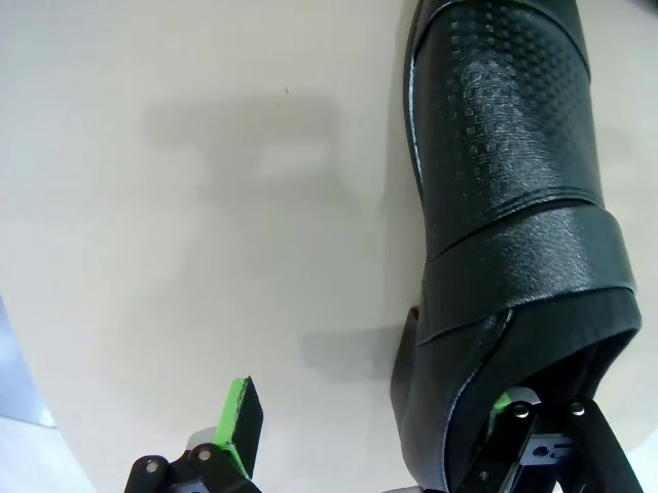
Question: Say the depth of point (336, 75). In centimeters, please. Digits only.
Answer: 13.6

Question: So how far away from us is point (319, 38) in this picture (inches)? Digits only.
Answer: 5.1

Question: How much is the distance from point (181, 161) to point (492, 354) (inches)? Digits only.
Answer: 5.3

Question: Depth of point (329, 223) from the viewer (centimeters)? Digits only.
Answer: 15.9

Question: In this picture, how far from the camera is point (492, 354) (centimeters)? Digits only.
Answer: 9.1

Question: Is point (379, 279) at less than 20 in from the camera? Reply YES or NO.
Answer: YES

